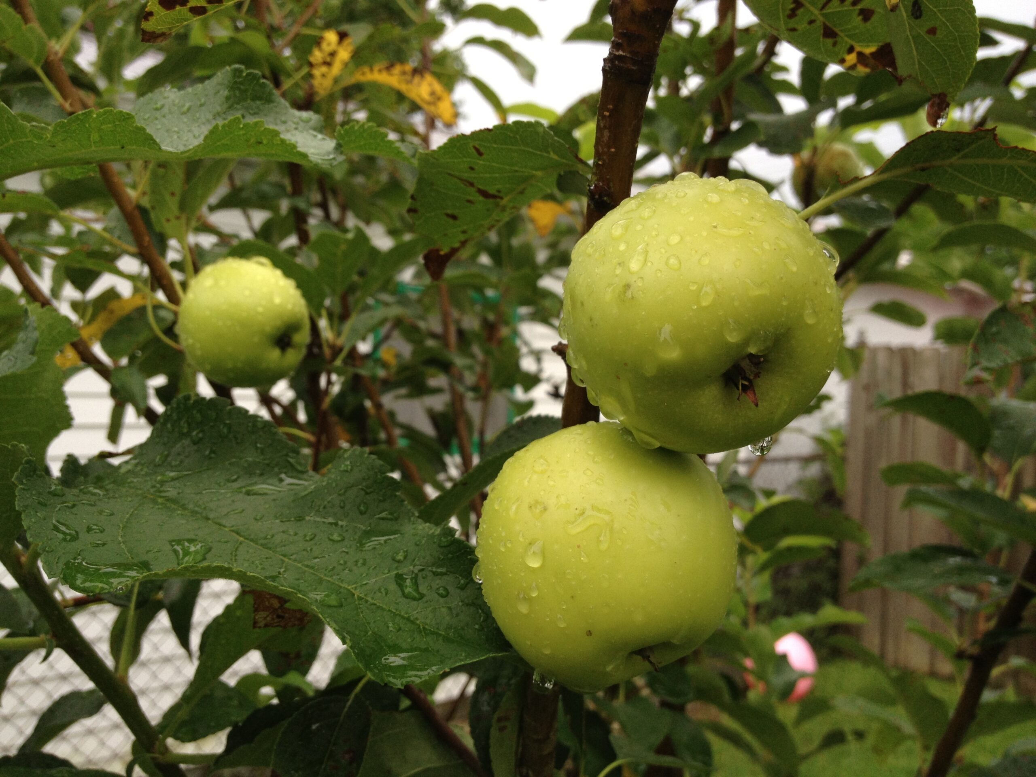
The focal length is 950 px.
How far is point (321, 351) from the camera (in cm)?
48.3
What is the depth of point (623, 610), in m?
0.213
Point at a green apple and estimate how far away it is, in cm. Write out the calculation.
Position in the image: (702, 314)
Edge pixels: (563, 308), (839, 320)
Apparent span = √((839 - 563)² + (320 - 308)²) = 276 px
Physical span ≈ 6.1 cm
Distance from the camera = focal length · physical span / apparent span = 950 · 6.1 / 276 = 21.0 cm
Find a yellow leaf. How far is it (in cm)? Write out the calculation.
Position in the image: (412, 87)
Edge pixels: (357, 67), (456, 109)
Apparent span = √((456 - 357)² + (109 - 67)²) = 108 px
Physical span ≈ 5.7 cm
Distance from the camera = focal length · physical span / apparent span = 950 · 5.7 / 108 = 50.1 cm
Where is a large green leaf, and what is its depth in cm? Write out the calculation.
Position in the image: (270, 535)
Edge pixels: (30, 464), (502, 638)
Apparent span = √((502 - 30)² + (638 - 464)²) = 503 px
Physical span ≈ 12.4 cm
Distance from the camera = focal length · physical span / apparent span = 950 · 12.4 / 503 = 23.4 cm
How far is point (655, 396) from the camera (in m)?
0.210
